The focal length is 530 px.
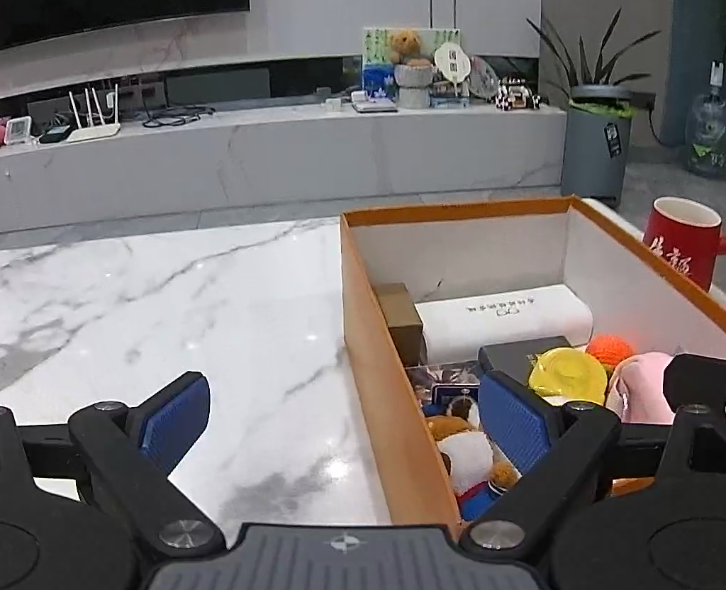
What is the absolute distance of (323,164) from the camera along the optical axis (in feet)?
5.975

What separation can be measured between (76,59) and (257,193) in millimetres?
905

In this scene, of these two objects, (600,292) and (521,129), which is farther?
(521,129)

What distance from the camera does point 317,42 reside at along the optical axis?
5.978 ft

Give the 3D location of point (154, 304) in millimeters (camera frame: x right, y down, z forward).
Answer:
(-214, 12, 519)

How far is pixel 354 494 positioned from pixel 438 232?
0.227 m

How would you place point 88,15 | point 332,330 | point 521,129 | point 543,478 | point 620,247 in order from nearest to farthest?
point 543,478
point 620,247
point 332,330
point 88,15
point 521,129

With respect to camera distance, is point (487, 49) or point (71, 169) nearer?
point (71, 169)

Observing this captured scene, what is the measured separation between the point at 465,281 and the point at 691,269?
0.250 meters

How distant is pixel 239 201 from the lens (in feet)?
6.016

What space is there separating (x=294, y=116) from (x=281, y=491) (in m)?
1.621

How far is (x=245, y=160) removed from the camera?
1.763 metres

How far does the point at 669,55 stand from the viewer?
205.5cm

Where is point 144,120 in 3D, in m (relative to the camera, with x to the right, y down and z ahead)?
(-0.817, -0.644, 1.786)

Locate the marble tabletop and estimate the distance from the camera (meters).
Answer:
[116, 305], 0.520 meters

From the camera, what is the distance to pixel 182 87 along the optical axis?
1.829 m

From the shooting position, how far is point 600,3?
1.898m

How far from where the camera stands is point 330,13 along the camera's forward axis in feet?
5.796
